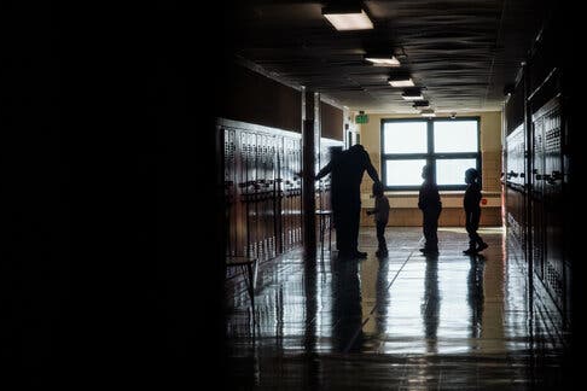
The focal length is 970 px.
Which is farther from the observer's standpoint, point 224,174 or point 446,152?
point 446,152

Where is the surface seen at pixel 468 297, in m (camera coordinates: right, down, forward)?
(1.45, 0.85, 8.07)

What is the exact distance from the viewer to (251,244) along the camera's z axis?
10.7 meters

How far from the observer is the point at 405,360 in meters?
5.35

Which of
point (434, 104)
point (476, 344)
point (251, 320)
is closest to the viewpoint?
point (476, 344)

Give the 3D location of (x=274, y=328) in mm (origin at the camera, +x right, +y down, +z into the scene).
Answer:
(-126, 899, 6563)

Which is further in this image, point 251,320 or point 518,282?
point 518,282

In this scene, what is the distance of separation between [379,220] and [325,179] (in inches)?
157

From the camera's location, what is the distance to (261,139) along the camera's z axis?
1124cm

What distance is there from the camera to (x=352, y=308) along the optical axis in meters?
7.52

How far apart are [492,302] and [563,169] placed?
1.73 metres

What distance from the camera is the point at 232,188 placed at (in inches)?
385

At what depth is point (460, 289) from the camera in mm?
8686

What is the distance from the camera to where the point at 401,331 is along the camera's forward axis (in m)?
6.38

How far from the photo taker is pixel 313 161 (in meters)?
14.5

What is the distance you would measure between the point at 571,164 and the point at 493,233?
11.1 m

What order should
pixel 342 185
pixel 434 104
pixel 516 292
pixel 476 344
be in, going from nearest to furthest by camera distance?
pixel 476 344 → pixel 516 292 → pixel 342 185 → pixel 434 104

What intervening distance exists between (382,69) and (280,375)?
7.06 m

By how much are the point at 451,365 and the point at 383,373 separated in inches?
16.8

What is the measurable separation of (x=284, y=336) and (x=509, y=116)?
1088cm

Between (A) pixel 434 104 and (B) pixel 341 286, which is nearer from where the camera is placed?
(B) pixel 341 286

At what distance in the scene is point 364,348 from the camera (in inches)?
227

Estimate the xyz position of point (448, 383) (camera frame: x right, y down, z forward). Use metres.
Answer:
(0.76, 0.92, 4.77)
